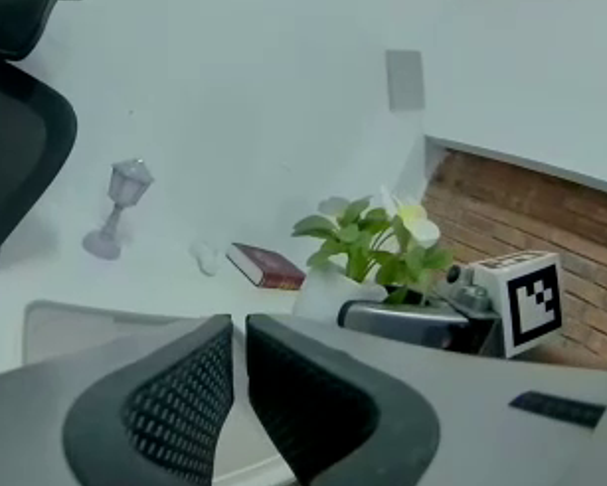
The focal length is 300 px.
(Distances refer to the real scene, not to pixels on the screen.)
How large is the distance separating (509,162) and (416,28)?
62.2 cm

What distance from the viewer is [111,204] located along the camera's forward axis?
567 millimetres

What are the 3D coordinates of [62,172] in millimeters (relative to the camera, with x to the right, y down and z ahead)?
(-486, -123, 469)

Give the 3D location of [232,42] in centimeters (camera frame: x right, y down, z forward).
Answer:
(-15.2, -46.9, 58.2)

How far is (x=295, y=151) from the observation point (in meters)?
0.85

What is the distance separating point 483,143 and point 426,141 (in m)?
0.21

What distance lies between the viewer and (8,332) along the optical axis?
21.5 centimetres

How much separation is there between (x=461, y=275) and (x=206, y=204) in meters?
0.62

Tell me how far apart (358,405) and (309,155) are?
87.8 centimetres

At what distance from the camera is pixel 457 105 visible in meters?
0.97

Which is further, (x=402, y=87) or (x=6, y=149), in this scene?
(x=402, y=87)

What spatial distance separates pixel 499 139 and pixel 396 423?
1.09 m

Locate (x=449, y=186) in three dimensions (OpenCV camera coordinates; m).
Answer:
(0.565, -0.194, 1.121)

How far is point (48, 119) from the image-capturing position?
0.25 m

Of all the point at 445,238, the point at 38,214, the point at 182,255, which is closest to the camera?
the point at 38,214

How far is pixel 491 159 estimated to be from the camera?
102.9 cm

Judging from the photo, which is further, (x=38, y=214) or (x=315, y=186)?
(x=315, y=186)

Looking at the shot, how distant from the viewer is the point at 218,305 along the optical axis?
0.56m

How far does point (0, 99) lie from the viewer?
219 mm

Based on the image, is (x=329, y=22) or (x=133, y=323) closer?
(x=133, y=323)

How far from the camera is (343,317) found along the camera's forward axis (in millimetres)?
228

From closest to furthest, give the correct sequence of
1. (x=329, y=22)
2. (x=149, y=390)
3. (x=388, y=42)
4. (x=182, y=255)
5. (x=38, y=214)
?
(x=149, y=390)
(x=38, y=214)
(x=182, y=255)
(x=329, y=22)
(x=388, y=42)

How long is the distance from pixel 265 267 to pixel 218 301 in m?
0.22
